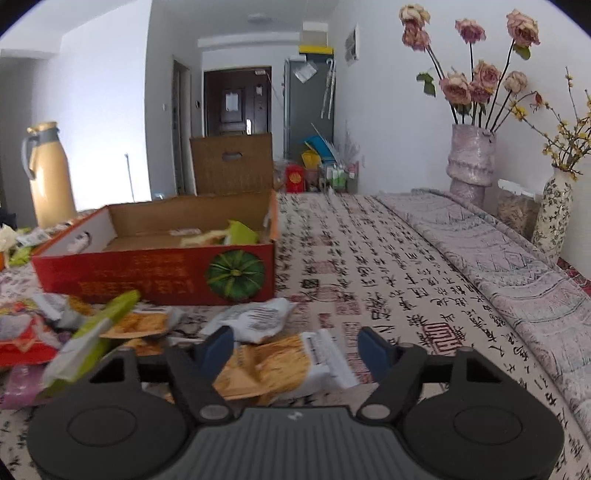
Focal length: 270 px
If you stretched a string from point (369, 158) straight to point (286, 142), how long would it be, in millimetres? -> Best guess: 1480 millimetres.
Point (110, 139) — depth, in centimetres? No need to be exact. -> Point (110, 139) sits about 217 centimetres away.
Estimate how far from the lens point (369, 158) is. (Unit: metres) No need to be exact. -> Depth: 1.71 metres.
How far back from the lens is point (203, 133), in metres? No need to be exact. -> 4.14 metres.
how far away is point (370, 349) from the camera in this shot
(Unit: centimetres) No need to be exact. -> About 11 centimetres from the camera.
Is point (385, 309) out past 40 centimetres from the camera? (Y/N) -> N
